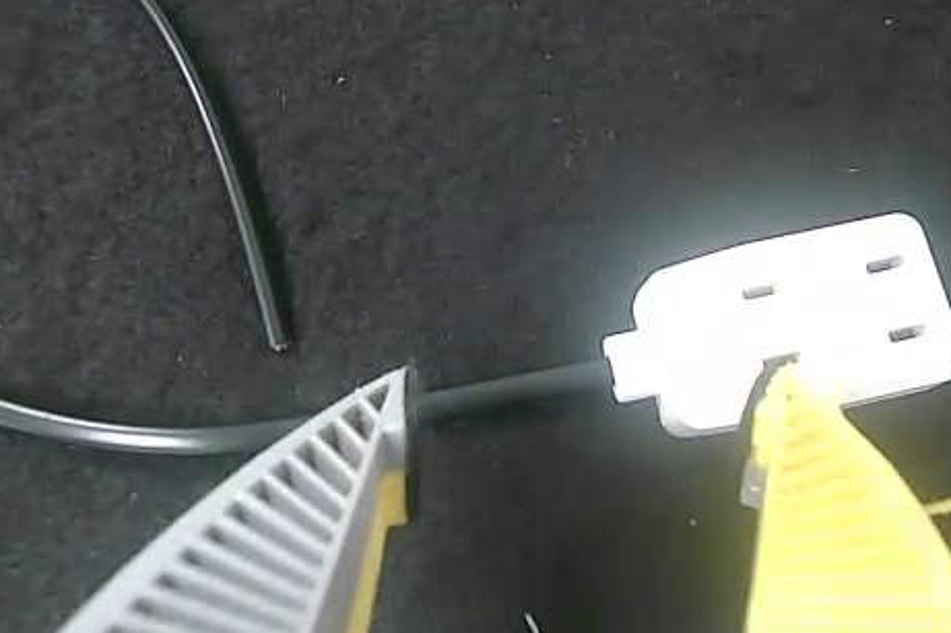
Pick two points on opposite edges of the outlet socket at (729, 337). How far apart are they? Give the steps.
True span ~ 5.6 cm
Edges: (610, 363), (945, 293)
Apparent span = sqrt((945 - 610)**2 + (363 - 293)**2) = 342 px
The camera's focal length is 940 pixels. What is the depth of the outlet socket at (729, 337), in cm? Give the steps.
Depth = focal length * true span / apparent span = 940 * 5.6 / 342 = 15.4 cm
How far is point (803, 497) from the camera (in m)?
0.107
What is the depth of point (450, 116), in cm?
17.9
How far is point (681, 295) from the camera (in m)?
0.154
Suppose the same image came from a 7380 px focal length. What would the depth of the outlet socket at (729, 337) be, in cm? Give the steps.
Depth = focal length * true span / apparent span = 7380 * 5.6 / 342 = 120.8 cm
